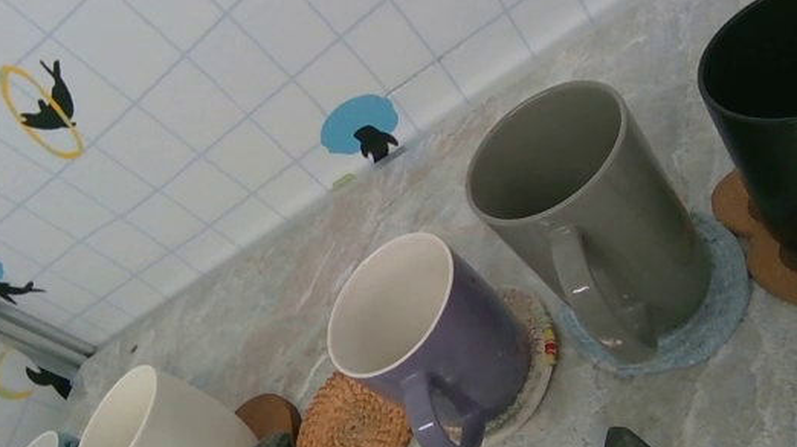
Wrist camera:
Is the purple cup narrower than a width of 4 centimetres? True or false?
false
In image coordinates, must the round woven brown coaster located at (354,438) move up or down to reach the purple cup?
up
